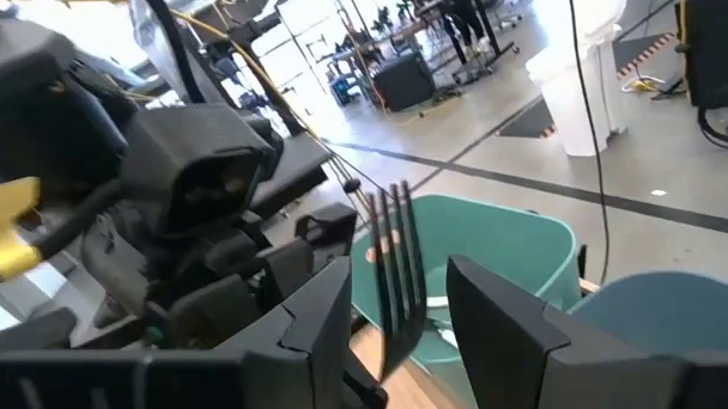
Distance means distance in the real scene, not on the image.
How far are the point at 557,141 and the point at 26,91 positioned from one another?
2580 millimetres

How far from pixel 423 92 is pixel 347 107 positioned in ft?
4.137

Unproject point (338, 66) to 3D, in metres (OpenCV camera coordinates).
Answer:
(-0.327, -1.766, 4.957)

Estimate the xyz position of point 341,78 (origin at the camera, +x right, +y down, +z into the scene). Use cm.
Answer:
(-28.4, -163.1, 501.6)

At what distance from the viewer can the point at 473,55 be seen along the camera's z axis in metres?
4.510

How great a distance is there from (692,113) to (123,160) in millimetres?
2535

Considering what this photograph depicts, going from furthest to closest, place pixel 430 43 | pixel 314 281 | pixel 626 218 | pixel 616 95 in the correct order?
pixel 430 43 → pixel 616 95 → pixel 626 218 → pixel 314 281

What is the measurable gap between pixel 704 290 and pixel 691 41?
80.87 inches

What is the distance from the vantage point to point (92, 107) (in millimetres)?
176

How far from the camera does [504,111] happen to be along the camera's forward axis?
3120 millimetres

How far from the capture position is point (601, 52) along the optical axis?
189.8cm

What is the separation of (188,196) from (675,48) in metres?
2.328

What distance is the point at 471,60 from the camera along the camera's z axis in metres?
4.505

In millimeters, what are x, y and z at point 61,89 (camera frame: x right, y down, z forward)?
(-126, -48, 161)

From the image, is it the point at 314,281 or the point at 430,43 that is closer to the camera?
the point at 314,281

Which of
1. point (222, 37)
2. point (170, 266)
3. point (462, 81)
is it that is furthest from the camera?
point (462, 81)

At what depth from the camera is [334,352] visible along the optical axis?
76mm

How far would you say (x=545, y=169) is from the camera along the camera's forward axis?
2.173 metres

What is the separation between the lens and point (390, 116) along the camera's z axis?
473.6cm

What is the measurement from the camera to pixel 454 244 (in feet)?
1.794

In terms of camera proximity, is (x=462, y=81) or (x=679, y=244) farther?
(x=462, y=81)

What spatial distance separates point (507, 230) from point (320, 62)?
15.904 feet

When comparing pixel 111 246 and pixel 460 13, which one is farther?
pixel 460 13
